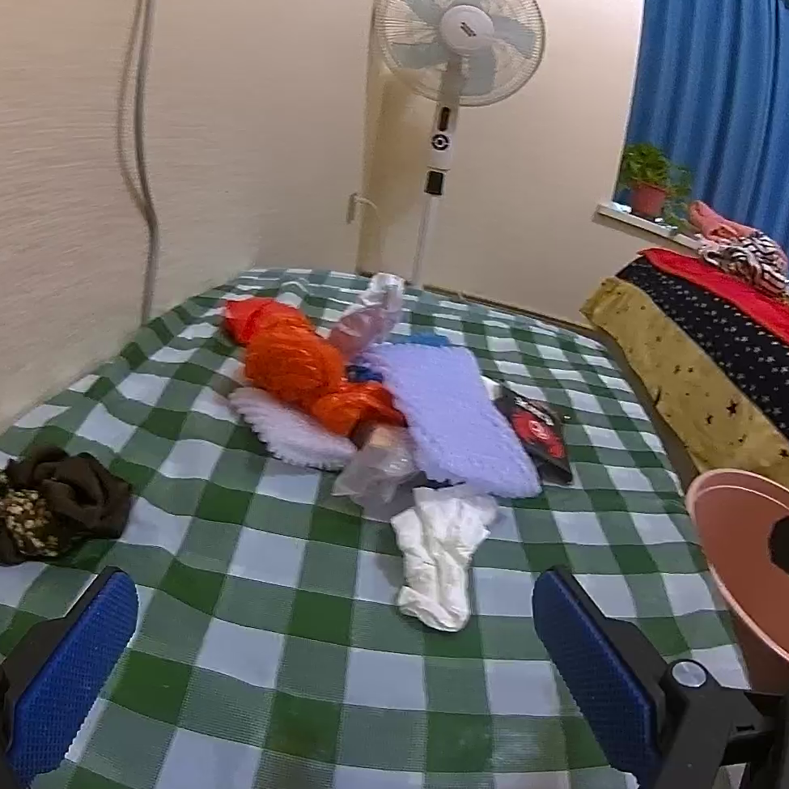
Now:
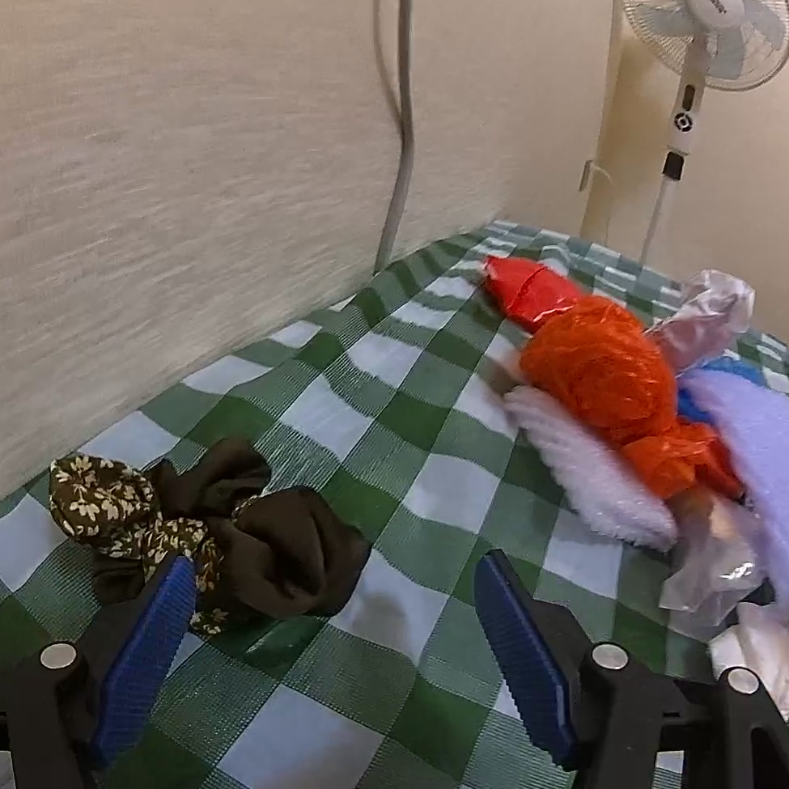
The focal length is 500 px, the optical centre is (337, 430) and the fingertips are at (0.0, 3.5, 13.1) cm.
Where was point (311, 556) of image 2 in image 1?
[92, 487]
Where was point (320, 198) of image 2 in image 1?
[79, 284]
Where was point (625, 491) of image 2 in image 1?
[308, 435]
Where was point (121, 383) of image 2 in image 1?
out of view
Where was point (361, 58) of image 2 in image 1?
[103, 170]
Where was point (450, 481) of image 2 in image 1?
[189, 454]
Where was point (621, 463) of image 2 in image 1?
[308, 419]
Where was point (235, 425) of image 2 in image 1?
[49, 440]
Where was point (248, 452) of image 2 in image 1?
[59, 449]
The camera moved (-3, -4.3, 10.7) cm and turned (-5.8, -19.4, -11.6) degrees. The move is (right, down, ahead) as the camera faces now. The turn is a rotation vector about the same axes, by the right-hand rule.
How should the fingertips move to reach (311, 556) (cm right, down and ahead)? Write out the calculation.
Same point in image 1: (92, 487)
Lens distortion: large, but it mostly cancels out here
With the camera's turn undone = (92, 487) rotated by (5.8, 19.4, 11.6) degrees = (277, 404)
Shift in y = 404 - 556 = -152 px
Pixels from centre = 404 - 430 = -26 px
Depth = (focal length * move down - pixels from centre * move ahead) / shift = (500 * (-4.3) - (-26) * 10.7) / (-152) = (-2150 - (-278.2)) / (-152) = -1871.8 / (-152) = 12.3 cm
Right of the camera = (x - centre x) * depth / focal length = (311 - 337) * 12.3 / 500 = -0.6 cm
Down from the camera = (y - centre y) * depth / focal length = (556 - 430) * 12.3 / 500 = 3.1 cm
Offset = (right, down, depth) - fingertips = (-0.6, 3.1, 12.3) - (0.0, 3.5, 13.1) = (-0.6, -0.4, -0.8) cm
Between the fingers? yes
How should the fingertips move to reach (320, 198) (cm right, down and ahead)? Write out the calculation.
Same point in image 1: (79, 284)
Lens distortion: too large to triangulate
Estimated depth: about 24.6 cm
Right of the camera: about -0.9 cm
Down from the camera: about -12.3 cm
Offset = (right, down, depth) - fingertips = (-0.9, -12.3, 24.6) - (0.0, 3.5, 13.1) = (-0.9, -15.8, 11.5) cm
Between the fingers? no
